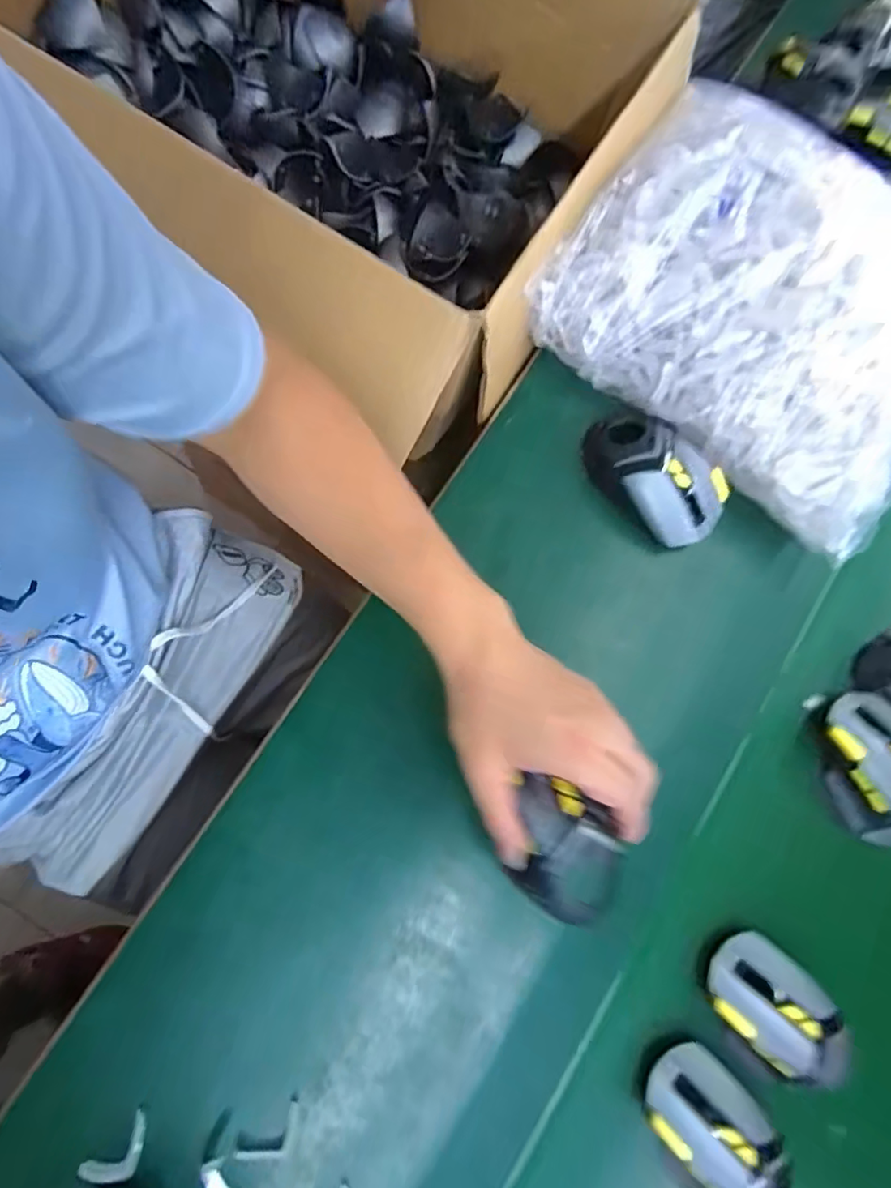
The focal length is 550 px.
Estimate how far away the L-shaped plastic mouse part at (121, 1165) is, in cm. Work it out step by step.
Edges: (79, 1180), (146, 1116)
True size ≈ 5.8 cm
Size in the image = √((146 − 79)² + (1180 − 1116)²) = 93 px
Depth = focal length × true size / size in the image = 550 × 5.8 / 93 = 34.3 cm
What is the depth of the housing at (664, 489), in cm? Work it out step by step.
Edges: (594, 422), (713, 530)
True size ≈ 12.4 cm
Size in the image = √((713 − 594)² + (530 − 422)²) = 161 px
Depth = focal length × true size / size in the image = 550 × 12.4 / 161 = 42.4 cm
